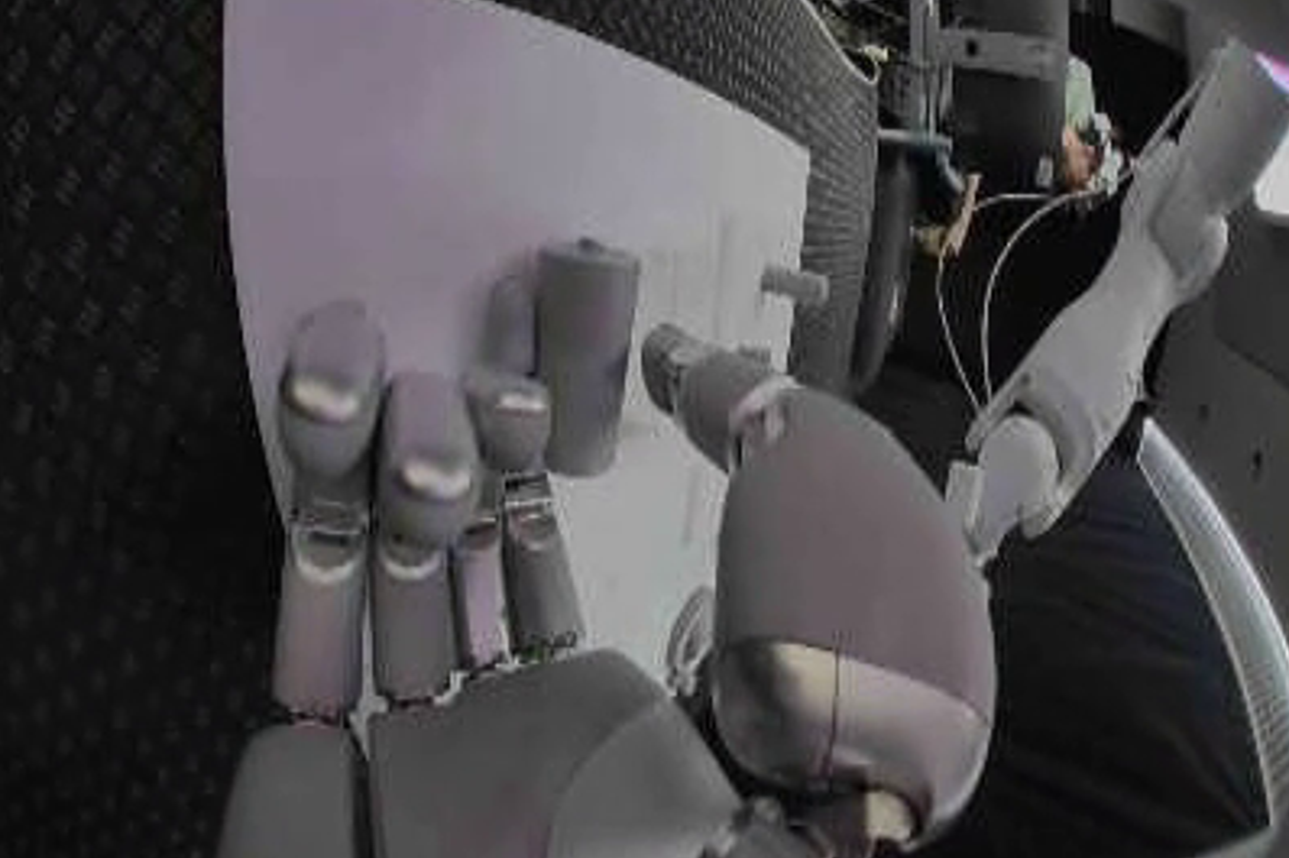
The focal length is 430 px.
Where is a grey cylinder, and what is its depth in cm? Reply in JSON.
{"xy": [584, 293], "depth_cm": 12.3}
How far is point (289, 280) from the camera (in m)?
0.091
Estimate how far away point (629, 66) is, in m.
0.157
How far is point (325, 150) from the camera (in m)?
0.090
